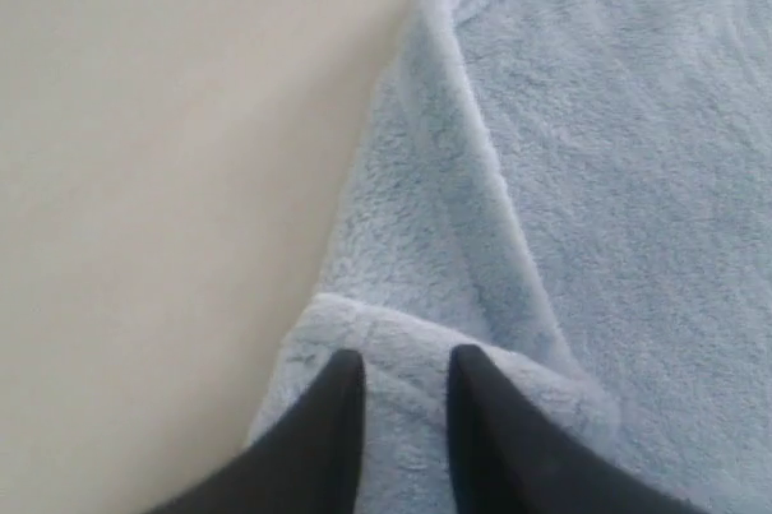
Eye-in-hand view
Relative to the gripper, how far over to the left or right is the towel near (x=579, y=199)?
(A) left 56 mm (B) right 56 mm

B

Along the tool's pointing axis, how far past the tip is the towel?
(A) 47 mm (B) 101 mm

B

